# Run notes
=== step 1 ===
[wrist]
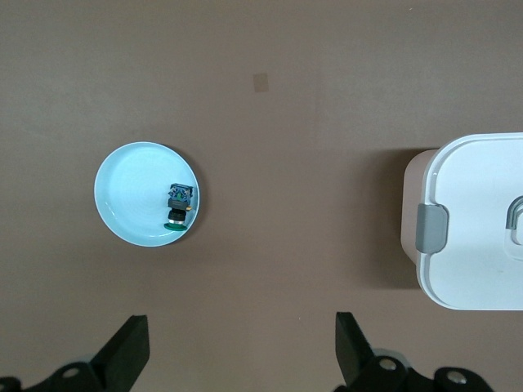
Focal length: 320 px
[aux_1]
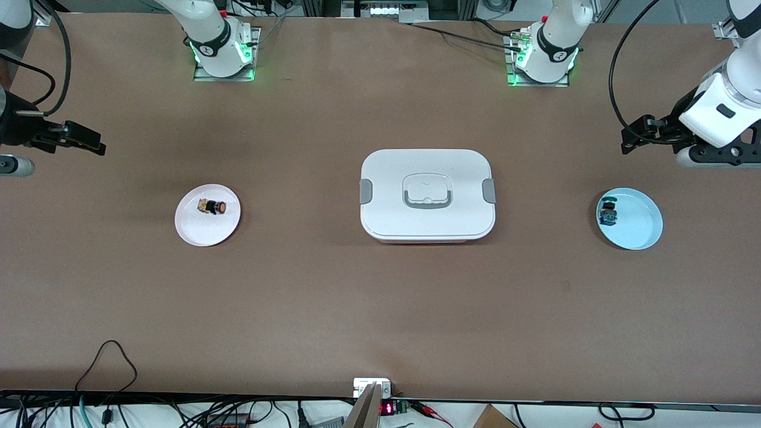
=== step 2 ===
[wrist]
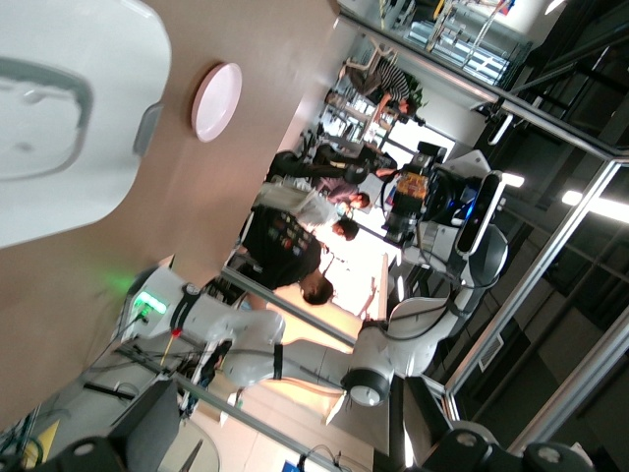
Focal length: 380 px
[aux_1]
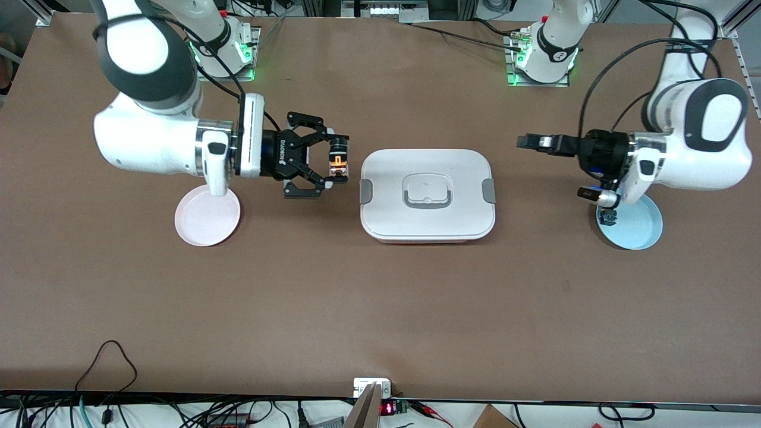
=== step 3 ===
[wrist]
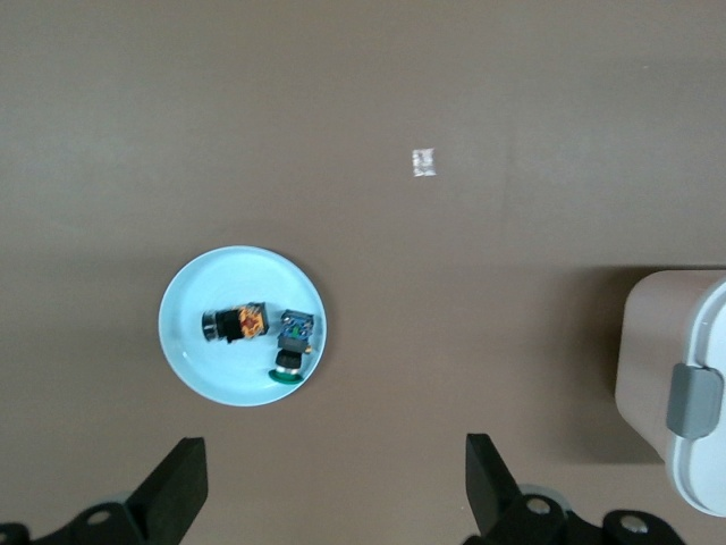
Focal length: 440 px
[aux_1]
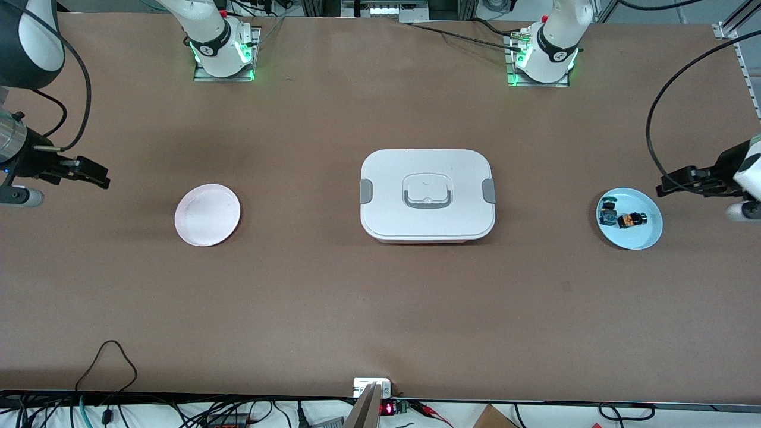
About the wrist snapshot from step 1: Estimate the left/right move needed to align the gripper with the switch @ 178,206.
left by 13.5 cm
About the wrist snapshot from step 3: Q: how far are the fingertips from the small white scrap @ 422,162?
38.2 cm
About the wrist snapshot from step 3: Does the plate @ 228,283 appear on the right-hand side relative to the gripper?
no
